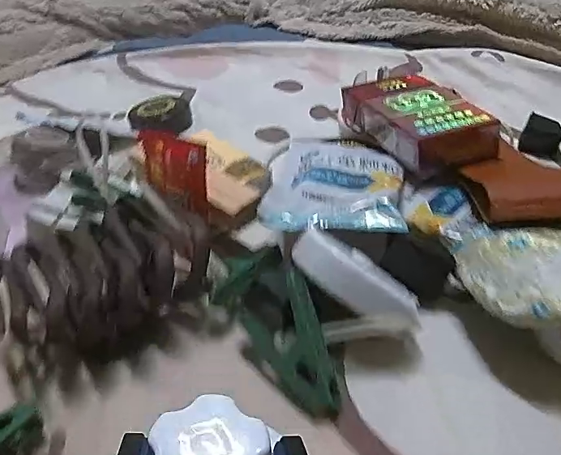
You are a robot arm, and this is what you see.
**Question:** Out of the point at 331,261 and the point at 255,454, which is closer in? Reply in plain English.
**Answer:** The nearer one is the point at 255,454.

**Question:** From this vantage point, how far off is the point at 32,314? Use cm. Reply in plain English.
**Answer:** 17.4 centimetres.

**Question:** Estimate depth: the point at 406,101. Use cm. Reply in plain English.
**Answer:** About 27.7 centimetres from the camera.

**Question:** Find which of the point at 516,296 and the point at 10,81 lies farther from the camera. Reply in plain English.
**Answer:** The point at 10,81.

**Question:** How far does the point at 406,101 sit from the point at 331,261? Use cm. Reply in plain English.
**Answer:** Approximately 13.8 centimetres.

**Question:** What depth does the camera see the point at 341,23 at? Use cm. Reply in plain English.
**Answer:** Its depth is about 49.4 centimetres.

